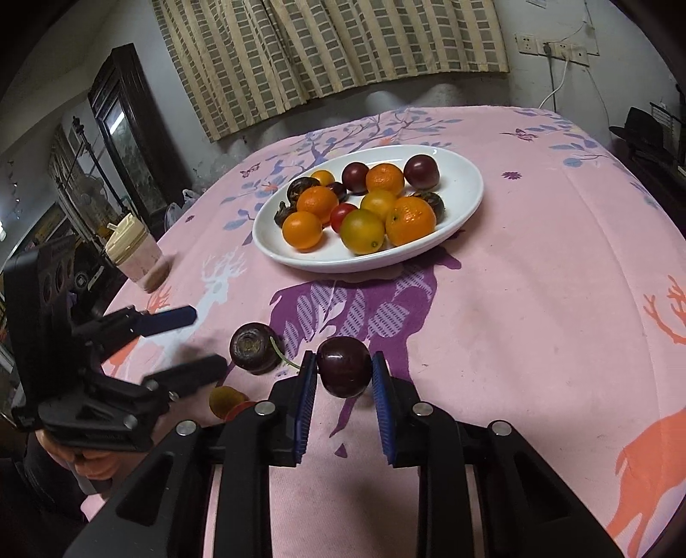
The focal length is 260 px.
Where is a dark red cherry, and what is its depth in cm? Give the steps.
Position in the image: (345, 373)
Opposite edges: (340, 336), (349, 398)
Span in the image = √((349 - 340)² + (398 - 336)²) = 63 px
Actual span ≈ 2.9 cm
Distance = focal length × actual span / span in the image = 260 × 2.9 / 63 = 12.0 cm
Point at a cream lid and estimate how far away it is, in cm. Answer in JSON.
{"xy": [128, 235], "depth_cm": 29.8}
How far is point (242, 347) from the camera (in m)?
0.18
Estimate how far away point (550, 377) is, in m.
0.11
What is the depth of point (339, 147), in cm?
47.7
